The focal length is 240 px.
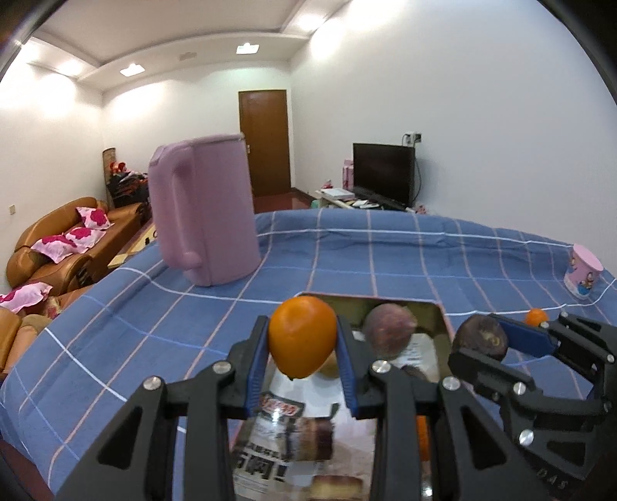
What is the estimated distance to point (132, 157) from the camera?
3.054m

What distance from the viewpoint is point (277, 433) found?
14.3 centimetres

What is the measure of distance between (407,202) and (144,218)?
128.89 inches

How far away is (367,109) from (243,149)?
2.147 metres

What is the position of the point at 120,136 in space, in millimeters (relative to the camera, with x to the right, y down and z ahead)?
(-3232, -2267, 2789)

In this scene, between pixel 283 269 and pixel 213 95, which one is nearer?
pixel 283 269

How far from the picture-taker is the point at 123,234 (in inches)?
81.02

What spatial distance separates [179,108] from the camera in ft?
9.928

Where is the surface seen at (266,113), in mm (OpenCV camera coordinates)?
(-644, -2733, 3622)

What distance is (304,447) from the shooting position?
4.42 inches

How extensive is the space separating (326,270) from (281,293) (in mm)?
86

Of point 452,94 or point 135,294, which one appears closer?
point 135,294

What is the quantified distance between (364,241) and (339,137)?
8.384ft

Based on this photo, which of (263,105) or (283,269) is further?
(263,105)

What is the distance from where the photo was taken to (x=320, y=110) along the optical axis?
2713mm

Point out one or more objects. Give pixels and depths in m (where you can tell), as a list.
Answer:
- pink jug [204, 210]: 0.288 m
- pink cup [582, 271]
- orange [301, 340]: 0.099 m
- purple round fruit [390, 331]: 0.188 m

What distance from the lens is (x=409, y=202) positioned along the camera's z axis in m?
1.516

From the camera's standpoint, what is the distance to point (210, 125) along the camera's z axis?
11.074 feet
